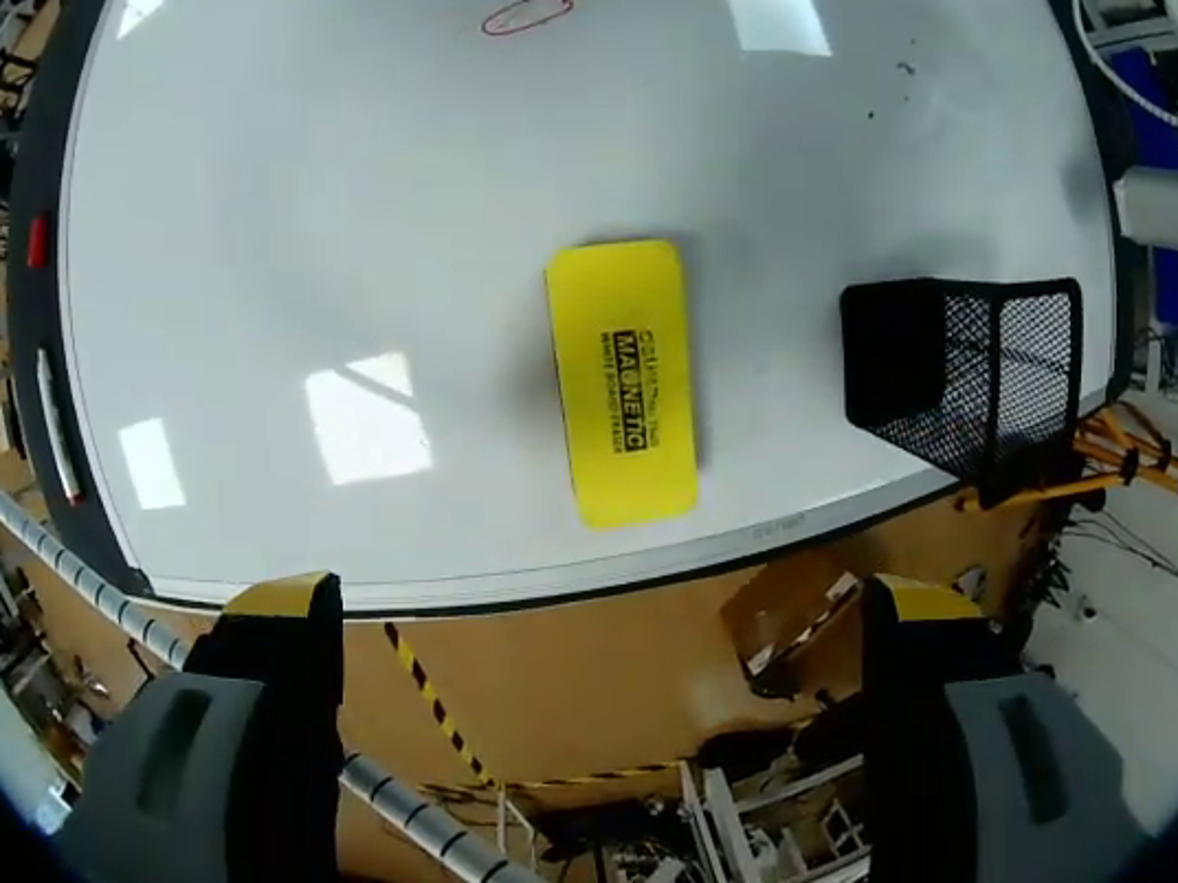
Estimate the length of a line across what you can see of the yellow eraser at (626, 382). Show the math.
Physical size ~ 4.8 cm
Edges: (561, 390), (690, 376)
Size in the image = sqrt((690 - 561)**2 + (390 - 376)**2) = 130 px
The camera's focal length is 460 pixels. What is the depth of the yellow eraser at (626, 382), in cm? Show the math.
Depth = focal length * physical size / size in the image = 460 * 4.8 / 130 = 17.0 cm
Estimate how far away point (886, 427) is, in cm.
18.9
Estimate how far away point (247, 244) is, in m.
0.16
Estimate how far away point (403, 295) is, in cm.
17.8
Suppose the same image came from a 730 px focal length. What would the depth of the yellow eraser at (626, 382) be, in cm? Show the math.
Depth = focal length * physical size / size in the image = 730 * 4.8 / 130 = 27.0 cm
